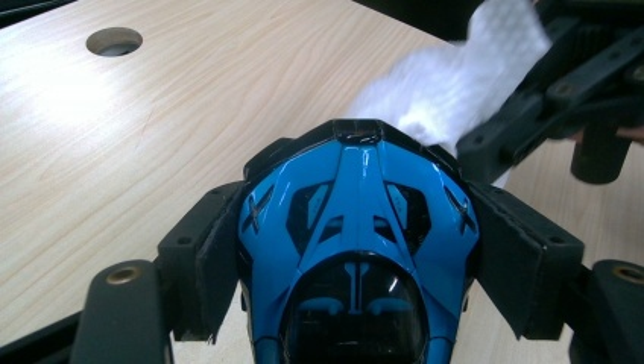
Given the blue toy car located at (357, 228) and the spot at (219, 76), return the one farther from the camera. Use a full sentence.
Of the blue toy car located at (357, 228) and the spot at (219, 76), the more distant from the viewpoint is the spot at (219, 76).
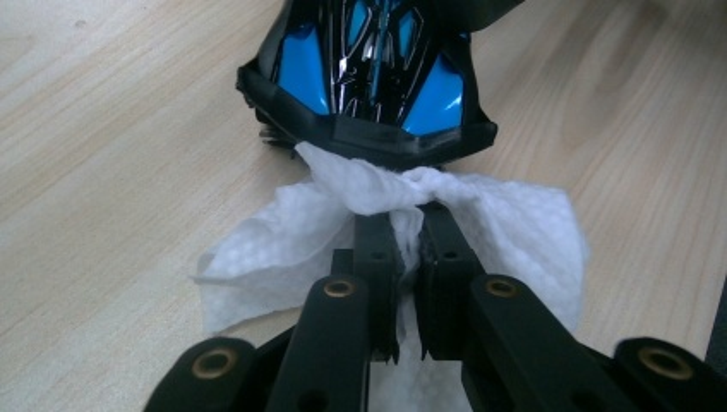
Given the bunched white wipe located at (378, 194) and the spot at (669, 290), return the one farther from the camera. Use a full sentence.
Of the bunched white wipe located at (378, 194) and the spot at (669, 290), the more distant from the viewpoint is the spot at (669, 290).
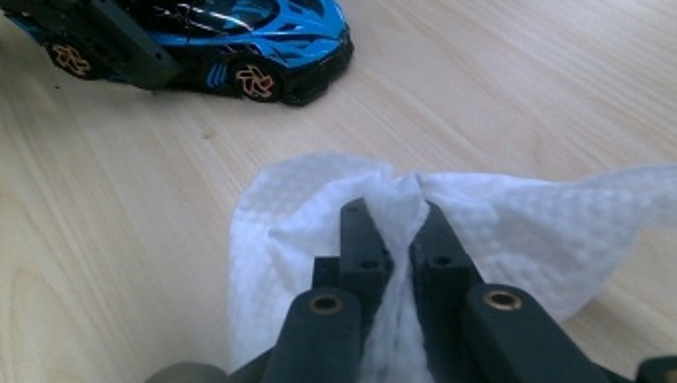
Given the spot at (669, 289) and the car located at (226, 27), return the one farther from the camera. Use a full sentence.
Of the spot at (669, 289) and the car located at (226, 27), the more distant from the viewpoint is the car located at (226, 27).
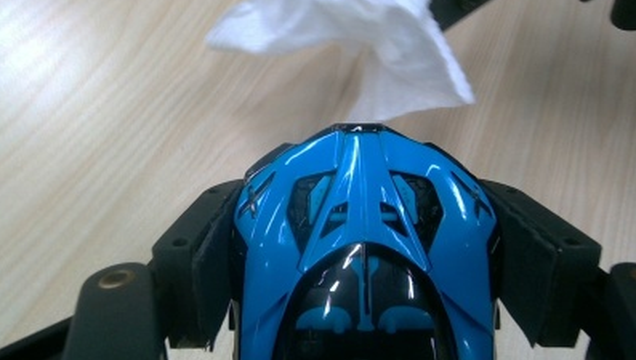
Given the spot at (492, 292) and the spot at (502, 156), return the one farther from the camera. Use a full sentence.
Of the spot at (492, 292) and the spot at (502, 156), the more distant from the viewpoint is the spot at (502, 156).
